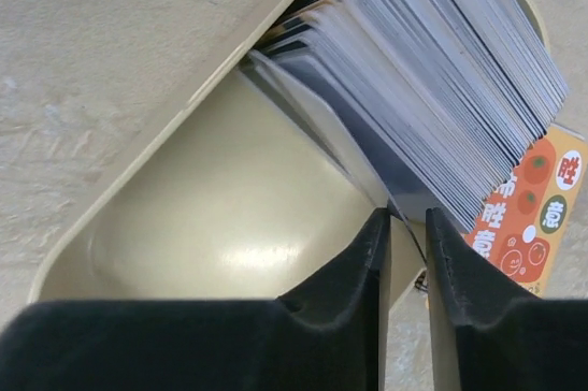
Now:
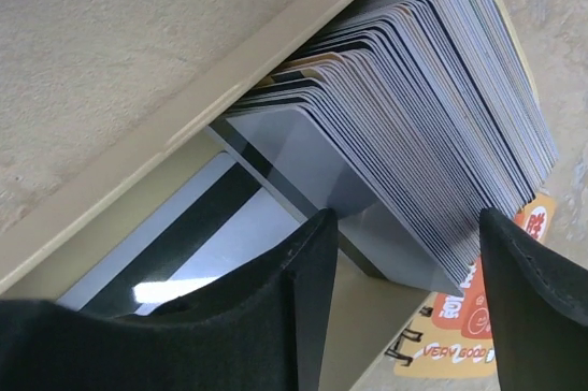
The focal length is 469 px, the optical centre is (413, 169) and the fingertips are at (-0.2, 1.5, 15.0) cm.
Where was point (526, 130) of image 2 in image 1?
[527, 61]
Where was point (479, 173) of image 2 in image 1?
[482, 108]
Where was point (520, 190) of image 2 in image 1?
[528, 124]
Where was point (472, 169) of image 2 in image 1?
[474, 104]
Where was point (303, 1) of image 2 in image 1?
out of view
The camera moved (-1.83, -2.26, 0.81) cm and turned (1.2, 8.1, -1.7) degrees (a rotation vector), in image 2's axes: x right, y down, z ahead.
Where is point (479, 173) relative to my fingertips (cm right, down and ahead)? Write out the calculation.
Match in image 1: (482, 108)
Lens distortion: small
Corrected for the turn = (482, 108) rotated by (-1.2, -8.1, 1.7) degrees = (417, 120)
Disparity in x = 417 - 479 = -62 px
Pixels from centre = 417 - 413 = 4 px
Depth = (focal length × move right - pixels from centre × move ahead) / disparity = (469 × (-1.83) - 4 × 0.81) / (-62) = (-858.27 - 3.24) / (-62) = -861.51 / (-62) = 13.9 cm
Right of the camera = (x - centre x) × depth / focal length = (479 - 413) × 13.9 / 469 = 2.0 cm
Down from the camera = (y - centre y) × depth / focal length = (173 - 169) × 13.9 / 469 = 0.1 cm
From the fingertips = (right, down, depth) - fingertips = (2.0, 0.1, 13.9) - (-0.2, 1.5, 15.0) = (2.2, -1.4, -1.1) cm
Is that point where the fingertips would close? maybe
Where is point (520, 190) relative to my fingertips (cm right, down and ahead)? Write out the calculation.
Match in image 1: (528, 124)
Lens distortion: small
Corrected for the turn = (528, 124) rotated by (-1.2, -8.1, 1.7) degrees = (461, 137)
Disparity in x = 461 - 520 = -59 px
Pixels from centre = 461 - 413 = 48 px
Depth = (focal length × move right - pixels from centre × move ahead) / disparity = (469 × (-1.83) - 48 × 0.81) / (-59) = (-858.27 - 38.88) / (-59) = -897.15 / (-59) = 15.2 cm
Right of the camera = (x - centre x) × depth / focal length = (520 - 413) × 15.2 / 469 = 3.5 cm
Down from the camera = (y - centre y) × depth / focal length = (190 - 169) × 15.2 / 469 = 0.7 cm
From the fingertips = (right, down, depth) - fingertips = (3.5, 0.7, 15.2) - (-0.2, 1.5, 15.0) = (3.7, -0.8, 0.2) cm
Is that point where the fingertips would close? maybe
